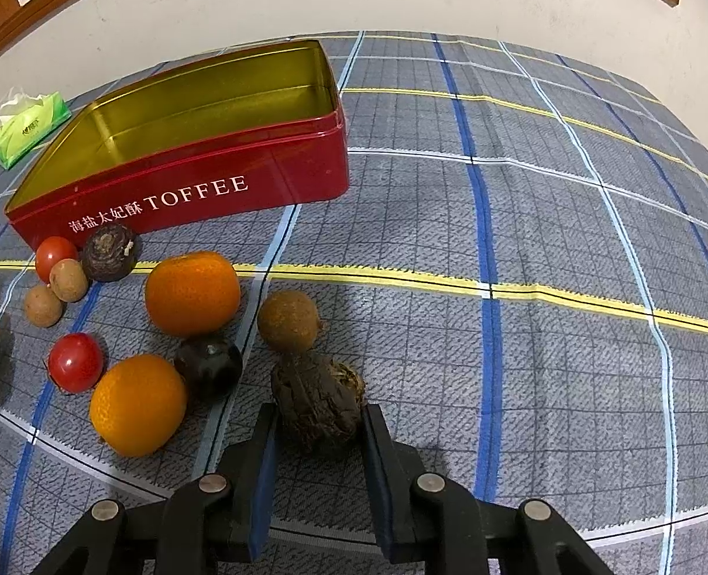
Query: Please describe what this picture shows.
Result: A black two-fingered gripper is positioned around a dark, wrinkled item on a table with a checked covering, near assorted fruits, small brown round items and an open red tin.
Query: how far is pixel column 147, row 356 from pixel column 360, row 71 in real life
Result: 339 mm
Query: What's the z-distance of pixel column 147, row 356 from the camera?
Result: 118 mm
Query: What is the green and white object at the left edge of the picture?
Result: A packet of tissues
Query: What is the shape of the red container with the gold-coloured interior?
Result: It is a rectangular box with an open top.
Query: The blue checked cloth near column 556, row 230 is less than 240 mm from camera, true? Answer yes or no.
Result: Yes
